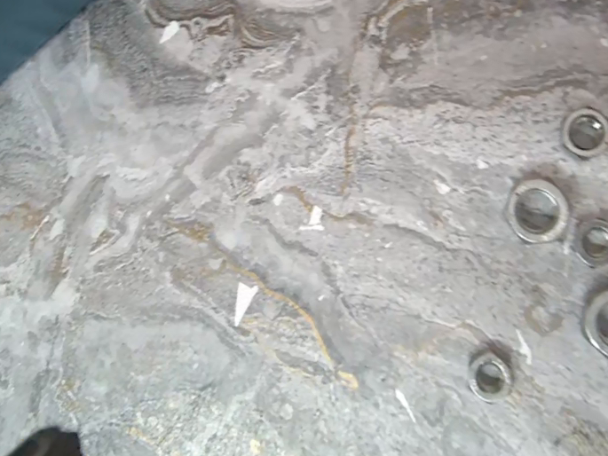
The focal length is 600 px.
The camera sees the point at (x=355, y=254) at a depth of 27.3 centimeters.
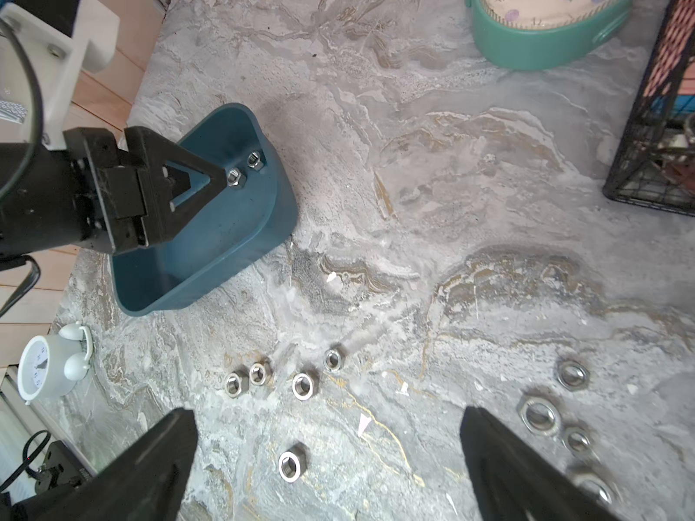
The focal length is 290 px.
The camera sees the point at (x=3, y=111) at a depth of 33.6 centimeters.
